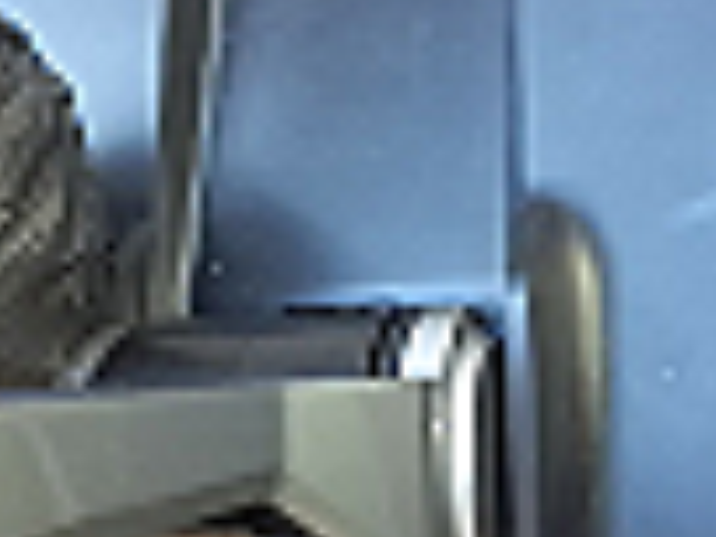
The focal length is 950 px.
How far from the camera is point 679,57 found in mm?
406

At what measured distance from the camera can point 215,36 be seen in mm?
552

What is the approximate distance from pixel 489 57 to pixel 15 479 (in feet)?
1.185

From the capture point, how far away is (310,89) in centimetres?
52.4

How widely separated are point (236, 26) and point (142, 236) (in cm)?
13.4

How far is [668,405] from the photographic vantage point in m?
0.378

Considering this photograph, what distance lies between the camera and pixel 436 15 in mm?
499

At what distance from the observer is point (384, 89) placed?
50.5 centimetres

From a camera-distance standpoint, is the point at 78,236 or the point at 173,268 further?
the point at 173,268

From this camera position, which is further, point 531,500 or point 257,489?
point 531,500

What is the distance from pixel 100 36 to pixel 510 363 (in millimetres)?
313

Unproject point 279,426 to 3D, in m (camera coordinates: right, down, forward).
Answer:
(-0.021, 0.043, 0.258)

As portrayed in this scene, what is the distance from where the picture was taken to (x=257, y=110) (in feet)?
1.752

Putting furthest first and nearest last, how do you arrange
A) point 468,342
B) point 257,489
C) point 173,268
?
point 173,268
point 468,342
point 257,489

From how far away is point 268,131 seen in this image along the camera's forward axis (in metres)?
0.529

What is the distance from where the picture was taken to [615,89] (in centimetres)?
41.3

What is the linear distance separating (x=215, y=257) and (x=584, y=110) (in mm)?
216

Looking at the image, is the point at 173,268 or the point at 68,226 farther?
the point at 173,268

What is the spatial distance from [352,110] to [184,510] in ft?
1.073

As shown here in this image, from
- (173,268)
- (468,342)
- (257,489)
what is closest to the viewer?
(257,489)

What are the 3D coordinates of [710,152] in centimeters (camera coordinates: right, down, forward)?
(14.6, -4.8, 39.5)

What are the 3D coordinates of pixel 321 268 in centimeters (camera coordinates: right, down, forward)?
(-1.9, 0.1, 49.9)

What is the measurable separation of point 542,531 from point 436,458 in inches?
2.88
